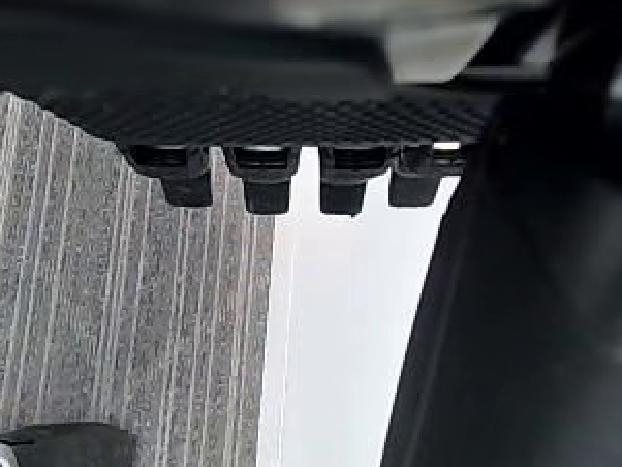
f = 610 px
sensor-to-spot at pixel (127, 215) distance	66.7cm
depth at the spot at pixel (71, 52)	6.0cm
the spot at pixel (468, 147) depth value	9.4cm
the spot at pixel (81, 412) camera distance	59.5cm
the spot at pixel (81, 379) range from camera	60.4cm
point-to-point distance the spot at pixel (81, 379)–the spot at pixel (81, 412)	3.3cm
